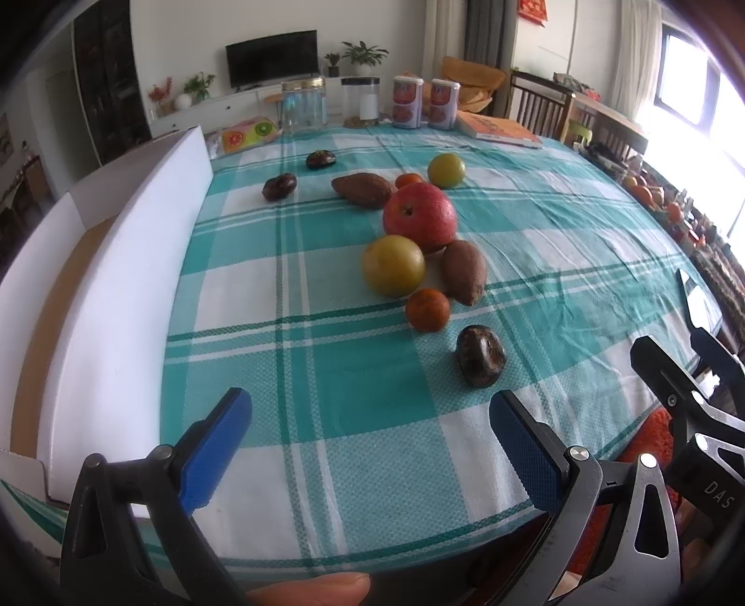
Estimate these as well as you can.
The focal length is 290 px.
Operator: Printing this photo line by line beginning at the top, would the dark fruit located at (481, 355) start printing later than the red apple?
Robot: yes
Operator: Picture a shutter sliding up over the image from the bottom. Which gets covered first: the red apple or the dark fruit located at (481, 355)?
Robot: the dark fruit
